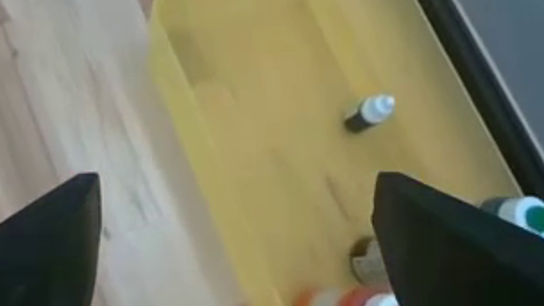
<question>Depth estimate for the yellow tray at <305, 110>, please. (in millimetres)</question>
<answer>440</answer>
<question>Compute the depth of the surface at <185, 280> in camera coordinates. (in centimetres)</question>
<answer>37.6</answer>
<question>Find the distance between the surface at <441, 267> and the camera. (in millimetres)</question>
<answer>90</answer>
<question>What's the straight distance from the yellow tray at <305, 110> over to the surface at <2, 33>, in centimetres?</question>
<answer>22.4</answer>
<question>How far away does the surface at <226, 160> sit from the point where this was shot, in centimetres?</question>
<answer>40.8</answer>
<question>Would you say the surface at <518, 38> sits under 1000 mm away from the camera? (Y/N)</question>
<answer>N.</answer>
